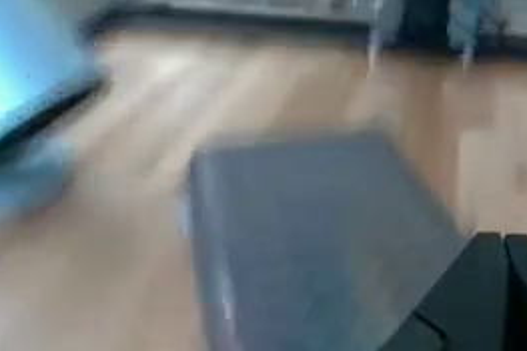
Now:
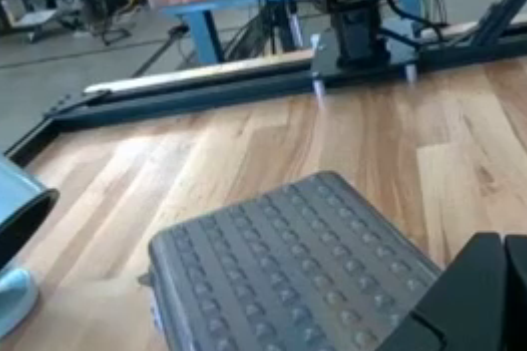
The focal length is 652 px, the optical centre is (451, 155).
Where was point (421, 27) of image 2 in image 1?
[484, 18]
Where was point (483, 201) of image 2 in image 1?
[518, 195]
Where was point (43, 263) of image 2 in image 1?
[79, 147]
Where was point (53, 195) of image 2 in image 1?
[106, 84]
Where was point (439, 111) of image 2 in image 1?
[488, 101]
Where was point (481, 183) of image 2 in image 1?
[519, 178]
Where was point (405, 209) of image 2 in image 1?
[442, 185]
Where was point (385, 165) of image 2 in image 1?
[426, 140]
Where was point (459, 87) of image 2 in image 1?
[512, 83]
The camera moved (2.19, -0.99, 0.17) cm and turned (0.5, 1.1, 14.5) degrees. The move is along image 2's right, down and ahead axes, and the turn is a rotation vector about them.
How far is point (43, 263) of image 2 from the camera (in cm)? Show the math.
In image 1: (79, 147)
Lens distortion: small
Without the rotation = (79, 147) rotated by (-0.5, -1.1, -14.5) degrees = (73, 249)
Disparity in x = 73 − 43 = 30 px
Pixels from centre = 73 − 451 = -378 px
Depth = (focal length × move right − pixels from centre × move ahead) ÷ disparity = (652 × 2.19 − (-378) × 0.17) ÷ 30 = (1427.88 − (-64.26)) ÷ 30 = 1492.14 ÷ 30 = 49.7 cm
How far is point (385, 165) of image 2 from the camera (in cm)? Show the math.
In image 1: (426, 140)
Lens distortion: small
Without the rotation = (426, 140) rotated by (-0.5, -1.1, -14.5) degrees = (411, 154)
Disparity in x = 411 − 385 = 26 px
Pixels from centre = 411 − 451 = -40 px
Depth = (focal length × move right − pixels from centre × move ahead) ÷ disparity = (652 × 2.19 − (-40) × 0.17) ÷ 26 = (1427.88 − (-6.8)) ÷ 26 = 1434.68 ÷ 26 = 55.2 cm
